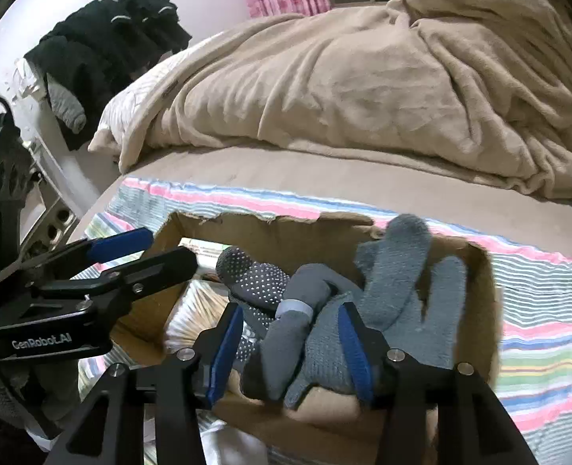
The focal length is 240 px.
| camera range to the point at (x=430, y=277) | 0.130 m |
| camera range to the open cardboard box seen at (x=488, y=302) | 0.093 m |
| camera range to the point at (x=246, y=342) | 0.146 m |
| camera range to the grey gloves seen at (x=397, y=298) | 0.123 m |
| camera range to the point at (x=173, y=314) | 0.174 m |
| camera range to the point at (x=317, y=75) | 0.304 m |
